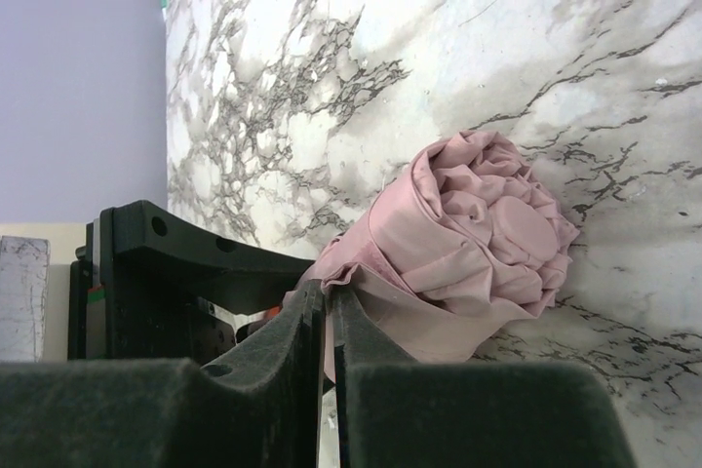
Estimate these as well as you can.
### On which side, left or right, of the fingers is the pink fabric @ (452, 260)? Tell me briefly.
To reach the pink fabric @ (452, 260), the hand has to go right.

